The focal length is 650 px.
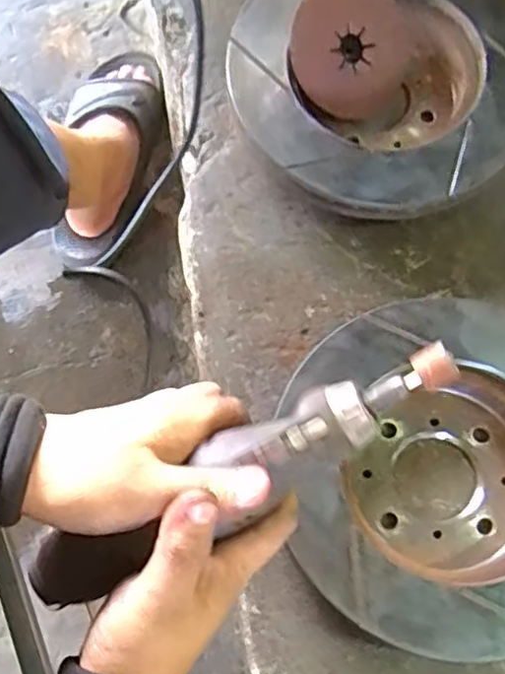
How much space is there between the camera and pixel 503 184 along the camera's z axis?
0.613 meters

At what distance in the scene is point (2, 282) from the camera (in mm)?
804

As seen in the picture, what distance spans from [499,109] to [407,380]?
385 mm

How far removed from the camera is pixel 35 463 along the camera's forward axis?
25.7 cm

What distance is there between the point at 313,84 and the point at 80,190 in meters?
0.261

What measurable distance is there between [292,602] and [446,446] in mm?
170

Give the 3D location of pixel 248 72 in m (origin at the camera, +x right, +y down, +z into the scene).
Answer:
(-0.007, -0.214, 0.587)

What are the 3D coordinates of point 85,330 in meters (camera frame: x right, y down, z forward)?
(-0.206, -0.005, 0.791)

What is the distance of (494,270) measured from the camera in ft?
1.954

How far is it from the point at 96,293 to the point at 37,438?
0.552 metres

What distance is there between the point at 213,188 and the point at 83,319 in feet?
0.921

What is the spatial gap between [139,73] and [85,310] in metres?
0.300

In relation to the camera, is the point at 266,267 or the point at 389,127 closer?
the point at 266,267

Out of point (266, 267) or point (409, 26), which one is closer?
point (266, 267)

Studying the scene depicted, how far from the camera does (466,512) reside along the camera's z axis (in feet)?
1.636

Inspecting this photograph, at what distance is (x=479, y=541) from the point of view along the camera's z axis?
48.7 cm

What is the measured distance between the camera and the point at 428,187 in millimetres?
553

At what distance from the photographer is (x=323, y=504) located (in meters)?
0.457

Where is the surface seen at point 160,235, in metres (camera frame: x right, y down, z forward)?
(-0.115, -0.118, 0.816)

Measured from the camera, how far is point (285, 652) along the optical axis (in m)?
0.461
